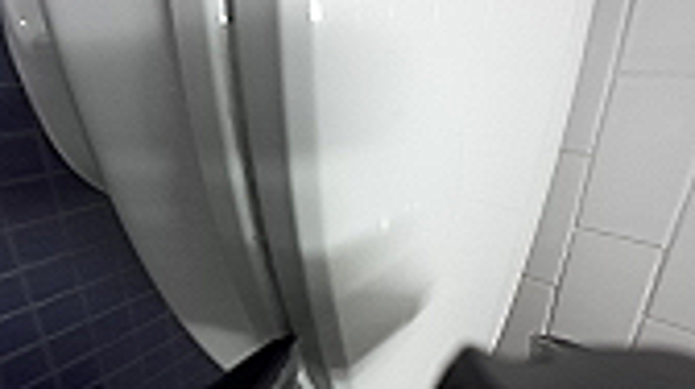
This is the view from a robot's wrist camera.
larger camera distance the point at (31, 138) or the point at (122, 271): point at (122, 271)
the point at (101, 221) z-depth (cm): 50.3
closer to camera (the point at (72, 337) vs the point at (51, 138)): point at (51, 138)
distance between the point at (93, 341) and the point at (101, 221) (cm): 17.5
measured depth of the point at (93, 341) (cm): 52.5
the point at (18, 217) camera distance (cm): 43.1
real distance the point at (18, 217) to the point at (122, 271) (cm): 14.7
